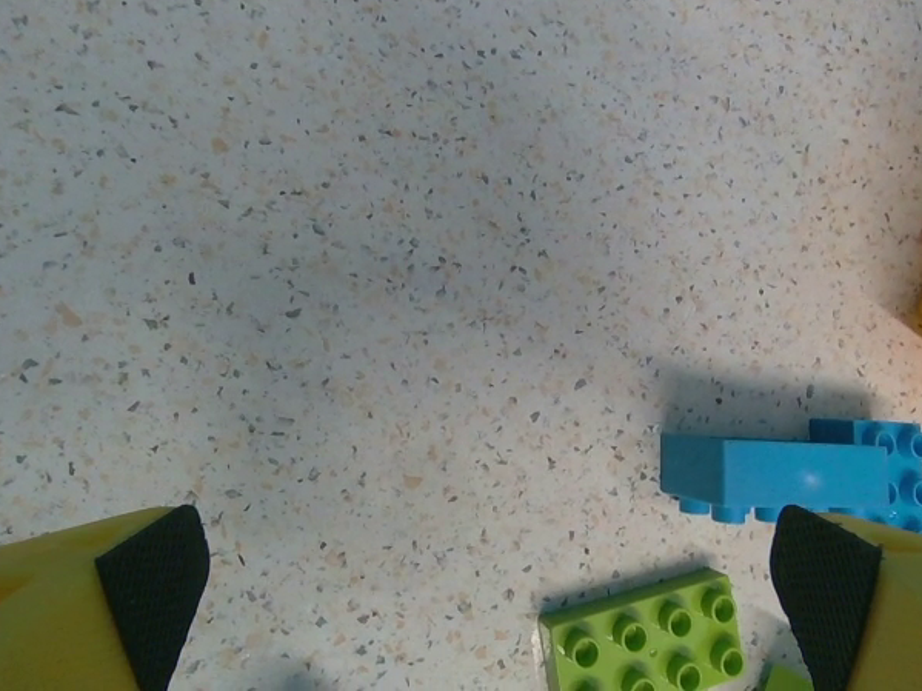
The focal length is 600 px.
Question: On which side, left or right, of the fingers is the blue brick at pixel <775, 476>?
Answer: Right, judging by the image.

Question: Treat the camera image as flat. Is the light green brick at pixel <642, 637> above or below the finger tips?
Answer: The light green brick at pixel <642, 637> appears below the finger tips in the camera image.

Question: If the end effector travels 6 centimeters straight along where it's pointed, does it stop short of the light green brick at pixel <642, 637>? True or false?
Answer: False.

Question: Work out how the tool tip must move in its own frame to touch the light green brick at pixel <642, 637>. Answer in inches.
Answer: You'd move 1.8 inches right, 3.6 inches down and 1.9 inches forward.

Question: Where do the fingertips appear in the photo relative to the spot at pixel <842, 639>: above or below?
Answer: The fingertips appear above the spot at pixel <842, 639> in the photo.

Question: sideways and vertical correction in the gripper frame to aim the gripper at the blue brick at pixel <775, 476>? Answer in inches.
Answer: The sideways and vertical offset from the gripper's axis to the blue brick at pixel <775, 476> is 3.3 inches right and 1.9 inches down.

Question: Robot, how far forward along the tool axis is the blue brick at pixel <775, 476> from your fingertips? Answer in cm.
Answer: Close to 6.9 centimeters.

